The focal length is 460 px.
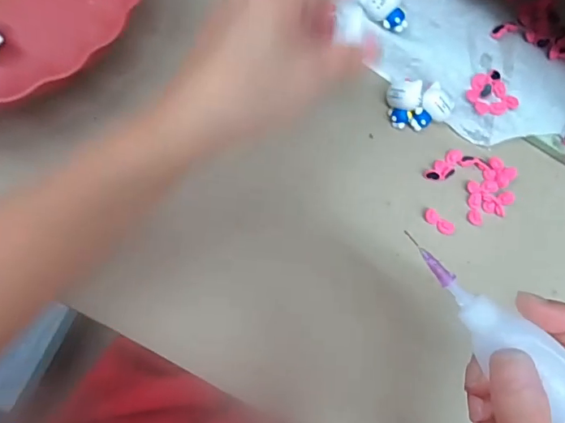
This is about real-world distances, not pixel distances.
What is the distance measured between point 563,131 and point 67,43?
14.21 inches

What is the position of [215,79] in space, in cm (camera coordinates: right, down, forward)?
(-2.9, -6.0, 21.8)

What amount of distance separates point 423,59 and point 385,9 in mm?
46

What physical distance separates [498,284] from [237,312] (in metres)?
0.20

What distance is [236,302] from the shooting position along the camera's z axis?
1.084ft

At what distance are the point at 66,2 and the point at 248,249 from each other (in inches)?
8.21

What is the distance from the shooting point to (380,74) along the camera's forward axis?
1.111ft

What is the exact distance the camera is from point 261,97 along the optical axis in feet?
0.74

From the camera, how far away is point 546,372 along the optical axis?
0.595 ft

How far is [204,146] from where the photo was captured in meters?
0.23

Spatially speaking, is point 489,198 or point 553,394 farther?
point 489,198

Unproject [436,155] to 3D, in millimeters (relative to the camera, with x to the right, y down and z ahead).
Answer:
(119, -42, 343)

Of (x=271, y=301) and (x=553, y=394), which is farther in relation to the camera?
(x=271, y=301)

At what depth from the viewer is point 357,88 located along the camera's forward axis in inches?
13.41

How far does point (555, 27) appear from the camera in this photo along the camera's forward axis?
332mm

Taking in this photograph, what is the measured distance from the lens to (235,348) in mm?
325

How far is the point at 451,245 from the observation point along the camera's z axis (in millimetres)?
334

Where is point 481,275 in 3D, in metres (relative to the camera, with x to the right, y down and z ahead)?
(0.151, 0.049, 0.330)

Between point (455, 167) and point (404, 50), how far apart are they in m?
0.10

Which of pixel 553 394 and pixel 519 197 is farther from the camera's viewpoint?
pixel 519 197

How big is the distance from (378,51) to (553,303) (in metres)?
0.23
